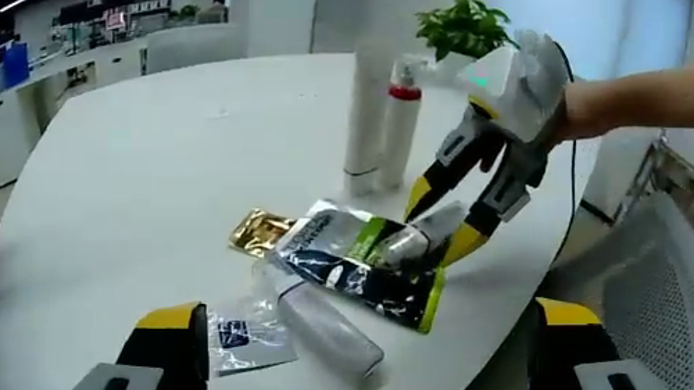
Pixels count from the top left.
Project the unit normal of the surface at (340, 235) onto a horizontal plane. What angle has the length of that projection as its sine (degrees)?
1

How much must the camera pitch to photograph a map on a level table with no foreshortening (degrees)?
54

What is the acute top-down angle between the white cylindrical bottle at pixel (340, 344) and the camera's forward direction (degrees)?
46

